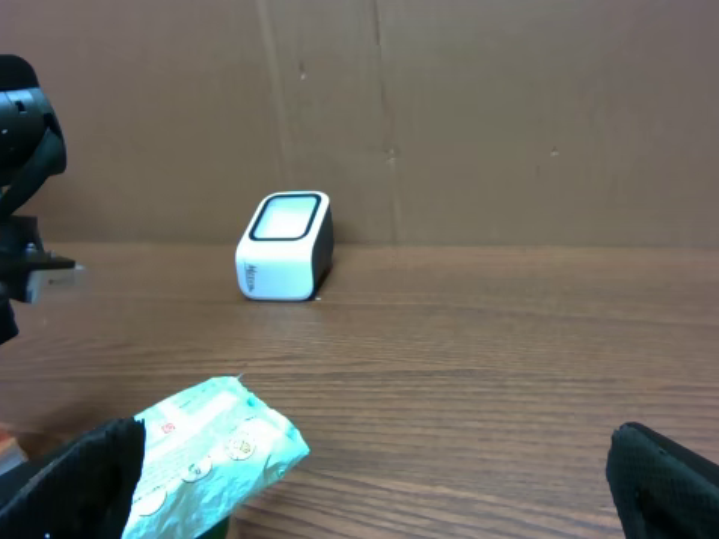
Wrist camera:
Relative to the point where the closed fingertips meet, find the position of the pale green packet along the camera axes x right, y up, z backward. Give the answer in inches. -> -2.7, -1.8, -4.9
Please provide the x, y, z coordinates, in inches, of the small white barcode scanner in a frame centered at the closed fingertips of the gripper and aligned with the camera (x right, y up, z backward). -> -3.8, 2.1, -16.8
